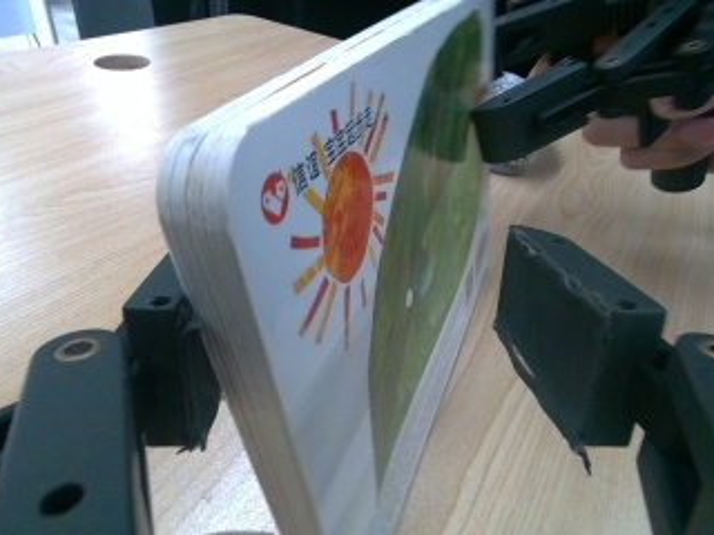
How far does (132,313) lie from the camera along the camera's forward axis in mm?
66

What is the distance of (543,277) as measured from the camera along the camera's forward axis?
0.078 metres

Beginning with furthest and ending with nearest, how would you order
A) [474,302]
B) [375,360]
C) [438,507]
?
[474,302]
[438,507]
[375,360]

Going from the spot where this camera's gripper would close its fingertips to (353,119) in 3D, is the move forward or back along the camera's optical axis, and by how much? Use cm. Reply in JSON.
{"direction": "back", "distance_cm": 2.0}

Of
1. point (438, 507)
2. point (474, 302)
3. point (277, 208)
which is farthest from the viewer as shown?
point (474, 302)

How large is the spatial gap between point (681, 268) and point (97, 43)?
53.7 centimetres

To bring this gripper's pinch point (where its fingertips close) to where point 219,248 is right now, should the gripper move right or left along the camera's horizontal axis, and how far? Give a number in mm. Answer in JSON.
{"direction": "left", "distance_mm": 19}

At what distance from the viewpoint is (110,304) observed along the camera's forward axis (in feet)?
0.664

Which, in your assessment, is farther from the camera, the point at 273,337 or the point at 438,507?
the point at 438,507

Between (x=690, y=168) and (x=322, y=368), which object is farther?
(x=690, y=168)

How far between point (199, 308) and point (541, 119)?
0.146 metres

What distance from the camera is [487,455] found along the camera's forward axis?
0.169m

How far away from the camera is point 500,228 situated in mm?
287

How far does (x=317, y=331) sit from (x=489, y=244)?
0.209 m

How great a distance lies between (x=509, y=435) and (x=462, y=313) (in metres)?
0.050

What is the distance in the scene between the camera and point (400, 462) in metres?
0.140

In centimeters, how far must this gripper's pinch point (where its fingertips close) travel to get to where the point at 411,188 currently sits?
2.6

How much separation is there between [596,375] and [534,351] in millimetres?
15

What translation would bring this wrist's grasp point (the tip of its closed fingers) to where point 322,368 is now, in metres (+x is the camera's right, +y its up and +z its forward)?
(-0.007, -0.022, -0.024)

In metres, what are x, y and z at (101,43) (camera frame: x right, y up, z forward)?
(-0.258, 0.227, 0.478)

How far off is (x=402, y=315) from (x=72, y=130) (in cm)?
30.2

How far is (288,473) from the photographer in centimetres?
8.0

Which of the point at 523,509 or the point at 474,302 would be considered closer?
the point at 523,509

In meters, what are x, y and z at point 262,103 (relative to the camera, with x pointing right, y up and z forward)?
(-0.014, 0.023, 0.069)

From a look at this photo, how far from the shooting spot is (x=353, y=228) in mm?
93

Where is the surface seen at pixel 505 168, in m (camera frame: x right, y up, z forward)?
(0.103, 0.069, 0.340)

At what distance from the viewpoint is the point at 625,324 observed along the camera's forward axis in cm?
6.4
